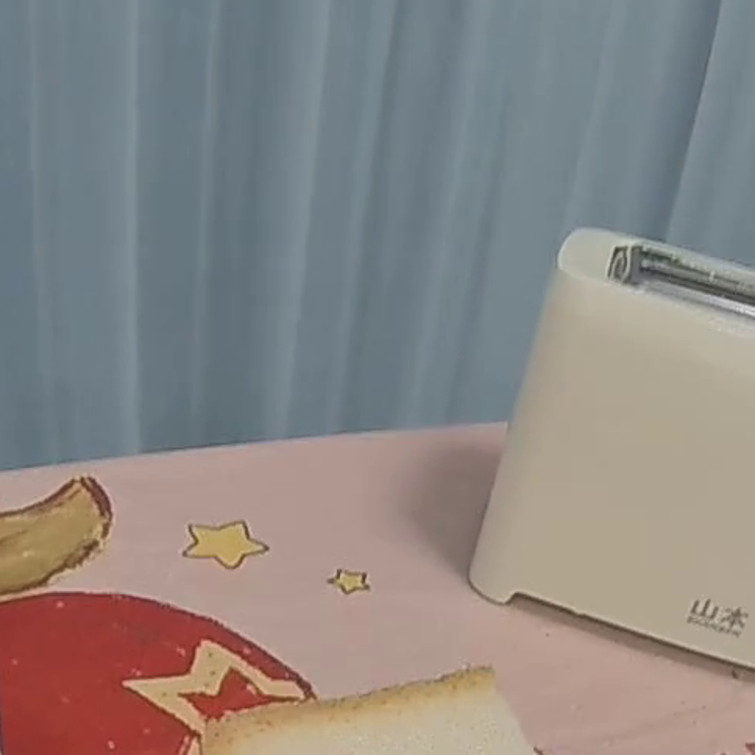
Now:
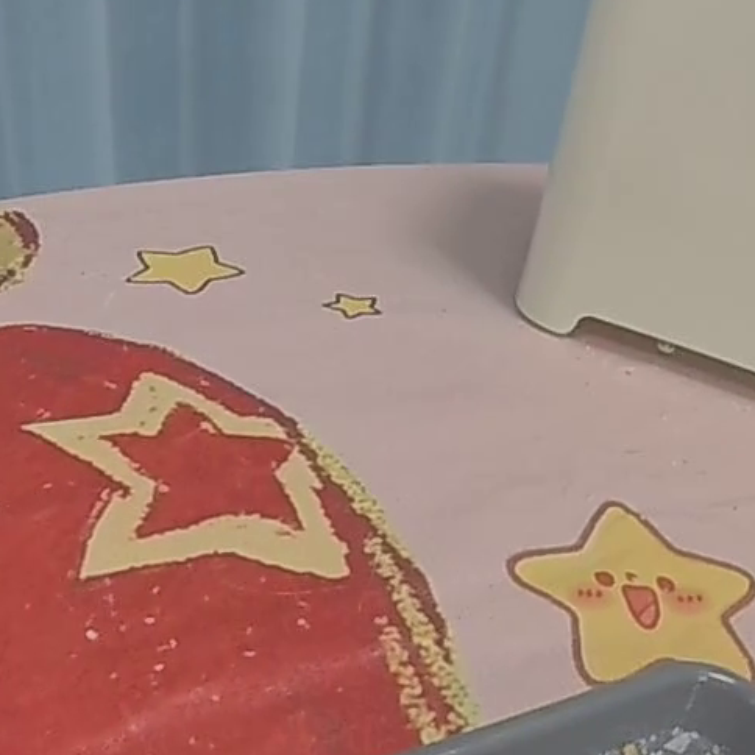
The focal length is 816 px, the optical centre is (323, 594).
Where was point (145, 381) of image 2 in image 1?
[205, 647]
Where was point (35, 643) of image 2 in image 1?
out of view
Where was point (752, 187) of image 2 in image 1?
[634, 510]
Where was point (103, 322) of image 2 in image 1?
[170, 592]
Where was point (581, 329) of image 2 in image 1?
[514, 600]
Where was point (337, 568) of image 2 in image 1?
out of view
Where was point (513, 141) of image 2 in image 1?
[483, 359]
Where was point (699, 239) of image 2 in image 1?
[597, 543]
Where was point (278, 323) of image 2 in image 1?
[295, 597]
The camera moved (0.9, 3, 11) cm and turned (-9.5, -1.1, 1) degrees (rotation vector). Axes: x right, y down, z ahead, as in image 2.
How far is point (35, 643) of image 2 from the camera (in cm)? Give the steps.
Same point in image 1: out of view, so can't triangulate
Depth by eye ~ 16.5 cm
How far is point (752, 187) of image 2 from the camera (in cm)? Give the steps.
Same point in image 1: (634, 510)
Lens distortion: too large to triangulate
Depth by eye ~ 21.5 cm
